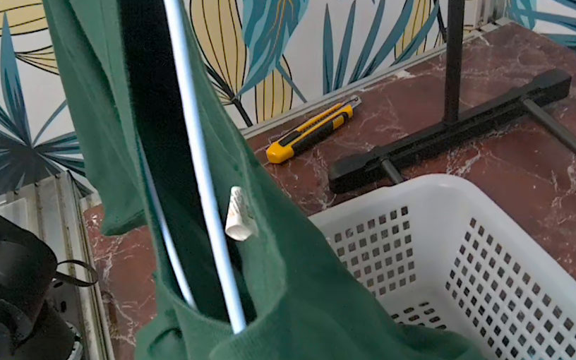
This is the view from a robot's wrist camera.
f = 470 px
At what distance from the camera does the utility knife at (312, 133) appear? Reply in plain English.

I'd estimate 0.652 metres.

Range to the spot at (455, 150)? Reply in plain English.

0.600 metres.

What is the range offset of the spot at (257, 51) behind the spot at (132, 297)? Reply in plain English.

The spot at (257, 51) is farther by 0.228 metres.

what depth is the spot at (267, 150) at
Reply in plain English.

I'd say 0.669 metres.

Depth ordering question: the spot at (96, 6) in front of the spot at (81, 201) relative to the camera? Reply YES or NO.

YES

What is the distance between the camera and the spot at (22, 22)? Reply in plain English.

The depth is 0.605 metres.

